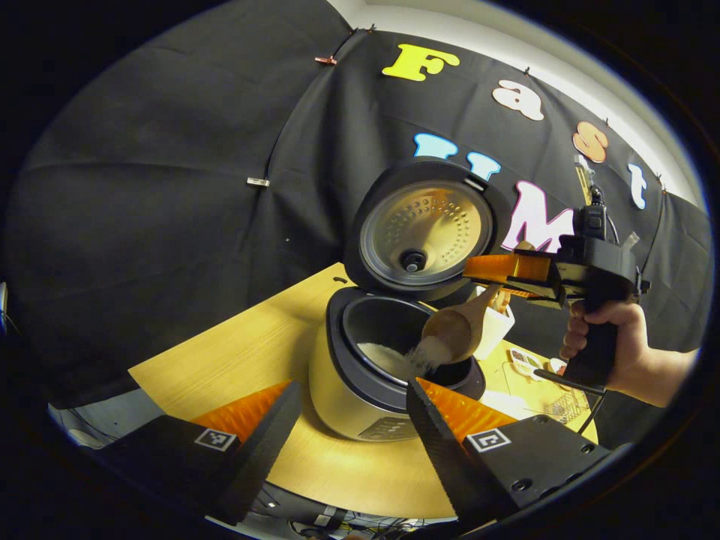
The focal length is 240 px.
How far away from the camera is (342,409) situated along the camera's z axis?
0.211 m

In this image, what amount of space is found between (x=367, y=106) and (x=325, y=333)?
951 millimetres

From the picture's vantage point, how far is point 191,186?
1.753 feet

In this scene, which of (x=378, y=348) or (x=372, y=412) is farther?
(x=378, y=348)

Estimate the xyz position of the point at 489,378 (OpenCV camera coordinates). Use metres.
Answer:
(0.340, 0.318, 0.500)

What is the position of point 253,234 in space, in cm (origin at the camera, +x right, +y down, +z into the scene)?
(-41.6, -16.0, 86.2)

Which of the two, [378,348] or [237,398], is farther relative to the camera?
[378,348]

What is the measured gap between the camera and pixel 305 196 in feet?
2.771

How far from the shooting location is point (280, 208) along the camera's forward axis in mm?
855

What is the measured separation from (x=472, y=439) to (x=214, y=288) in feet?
3.140

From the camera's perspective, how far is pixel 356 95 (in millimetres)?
722

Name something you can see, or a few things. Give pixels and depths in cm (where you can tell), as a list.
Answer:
- wooden spoon (452, 332)
- lid (428, 232): 34.3 cm
- open rice cooker (385, 367)
- tabletop (235, 352): 32.5 cm

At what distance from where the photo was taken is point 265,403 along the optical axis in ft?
0.334

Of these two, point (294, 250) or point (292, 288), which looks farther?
point (294, 250)

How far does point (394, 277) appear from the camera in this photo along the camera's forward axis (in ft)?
1.276

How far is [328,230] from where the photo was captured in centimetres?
87.3

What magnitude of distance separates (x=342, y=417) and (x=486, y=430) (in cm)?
19.4

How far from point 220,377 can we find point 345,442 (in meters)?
0.204
